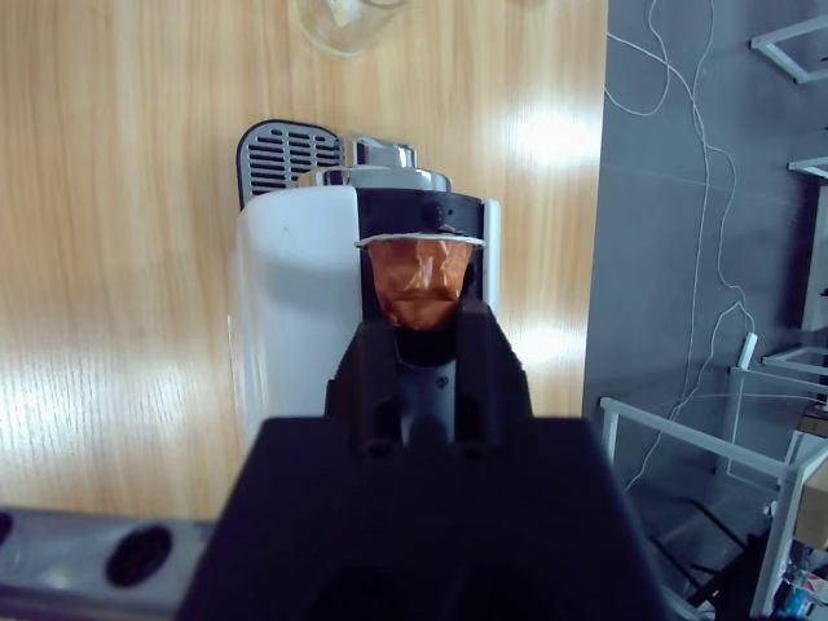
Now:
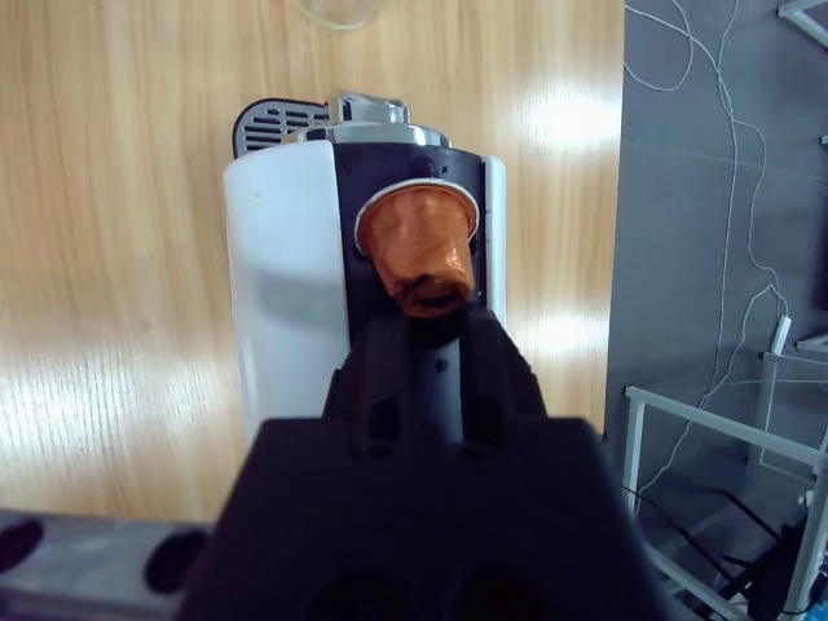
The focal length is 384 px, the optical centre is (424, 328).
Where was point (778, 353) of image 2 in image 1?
[744, 368]
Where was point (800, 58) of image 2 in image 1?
[771, 87]
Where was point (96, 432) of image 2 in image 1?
[88, 437]
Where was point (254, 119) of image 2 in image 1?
[258, 139]
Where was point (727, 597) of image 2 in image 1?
[696, 604]
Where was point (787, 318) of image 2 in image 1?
[753, 335]
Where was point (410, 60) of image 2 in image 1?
[406, 86]
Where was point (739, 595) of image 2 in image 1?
[707, 603]
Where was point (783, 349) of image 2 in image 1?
[749, 365]
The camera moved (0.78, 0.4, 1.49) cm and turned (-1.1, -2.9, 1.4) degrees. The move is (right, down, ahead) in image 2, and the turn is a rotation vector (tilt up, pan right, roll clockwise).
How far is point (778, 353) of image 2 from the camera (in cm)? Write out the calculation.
Same point in image 1: (744, 368)
Lens distortion: small
Without the rotation = (744, 368) rotated by (1.1, 2.9, -1.4) degrees = (779, 354)
Disparity in x = 779 - 778 = 1 px, too small to triangulate
Estimated depth ≈ 235.1 cm
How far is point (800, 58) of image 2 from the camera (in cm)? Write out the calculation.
Same point in image 1: (771, 87)
Lens distortion: too large to triangulate
Estimated depth ≈ 196.2 cm
